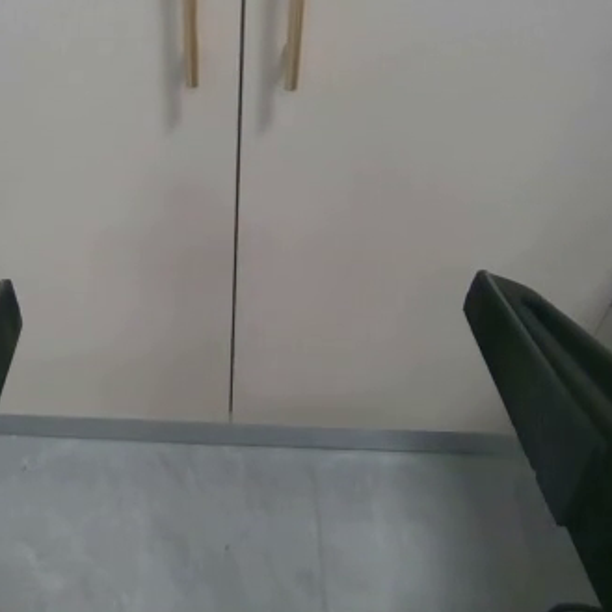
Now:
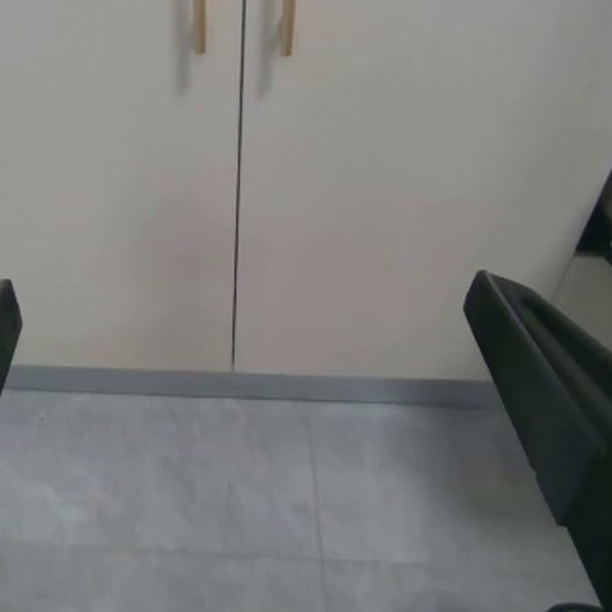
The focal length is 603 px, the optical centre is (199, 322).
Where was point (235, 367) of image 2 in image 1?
[233, 416]
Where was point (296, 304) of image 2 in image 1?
[301, 354]
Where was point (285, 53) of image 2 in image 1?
[290, 86]
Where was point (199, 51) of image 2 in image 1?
[191, 85]
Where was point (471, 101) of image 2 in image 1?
[503, 138]
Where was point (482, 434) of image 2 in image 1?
[502, 487]
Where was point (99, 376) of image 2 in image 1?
[86, 422]
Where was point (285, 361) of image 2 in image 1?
[288, 413]
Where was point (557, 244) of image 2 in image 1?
[595, 288]
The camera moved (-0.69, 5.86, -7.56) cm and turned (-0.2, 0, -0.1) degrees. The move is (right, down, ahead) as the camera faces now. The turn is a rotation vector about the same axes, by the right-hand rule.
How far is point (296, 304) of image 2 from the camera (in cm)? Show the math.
In image 1: (301, 354)
Lens distortion: small
Corrected for the turn = (301, 354) rotated by (0.2, 0, 0.1) degrees = (301, 352)
Shift in y = 352 - 304 = 48 px
Pixels from centre = 352 - 322 = 30 px
Depth = (focal length * move down - pixels from centre * move ahead) / shift = (603 * 5.86 - 30 * (-7.56)) / 48 = (3533.58 - (-226.8)) / 48 = 3760.38 / 48 = 78.3 cm
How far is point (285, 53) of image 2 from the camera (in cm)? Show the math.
In image 1: (290, 86)
Lens distortion: small
Corrected for the turn = (290, 86) rotated by (0.2, 0, 0.1) degrees = (291, 84)
Shift in y = 84 - 53 = 31 px
Pixels from centre = 84 - 322 = -238 px
Depth = (focal length * move down - pixels from centre * move ahead) / shift = (603 * 5.86 - (-238) * (-7.56)) / 31 = (3533.58 - 1799.28) / 31 = 1734.3 / 31 = 55.9 cm
